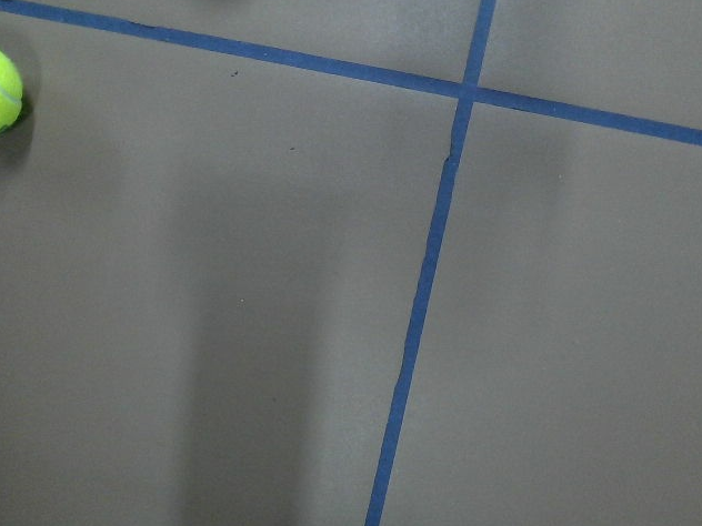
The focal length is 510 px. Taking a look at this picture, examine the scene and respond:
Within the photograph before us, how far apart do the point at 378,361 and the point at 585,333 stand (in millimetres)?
142

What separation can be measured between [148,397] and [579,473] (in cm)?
30.7

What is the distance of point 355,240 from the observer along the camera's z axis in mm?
355

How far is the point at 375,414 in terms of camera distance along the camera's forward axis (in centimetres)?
36.0

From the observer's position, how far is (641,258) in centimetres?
34.4

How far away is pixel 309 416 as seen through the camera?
0.364 m

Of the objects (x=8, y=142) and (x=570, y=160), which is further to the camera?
(x=8, y=142)

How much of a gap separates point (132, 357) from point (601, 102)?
36.9 cm

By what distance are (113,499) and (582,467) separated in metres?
0.335

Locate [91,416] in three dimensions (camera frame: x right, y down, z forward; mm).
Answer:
(-189, 112, 374)

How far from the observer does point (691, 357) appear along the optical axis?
13.56 inches

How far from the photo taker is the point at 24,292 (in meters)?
0.373

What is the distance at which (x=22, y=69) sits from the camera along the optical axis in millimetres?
365

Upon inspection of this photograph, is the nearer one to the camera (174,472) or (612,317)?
(612,317)

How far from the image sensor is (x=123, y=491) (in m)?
0.375

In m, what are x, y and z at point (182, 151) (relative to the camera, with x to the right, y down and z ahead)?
(-0.118, -0.078, 0.360)

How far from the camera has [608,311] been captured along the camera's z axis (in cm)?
34.7

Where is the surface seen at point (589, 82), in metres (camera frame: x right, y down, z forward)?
(0.159, -0.120, 0.341)

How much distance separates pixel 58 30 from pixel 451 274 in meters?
0.326

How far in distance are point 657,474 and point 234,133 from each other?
1.225 feet
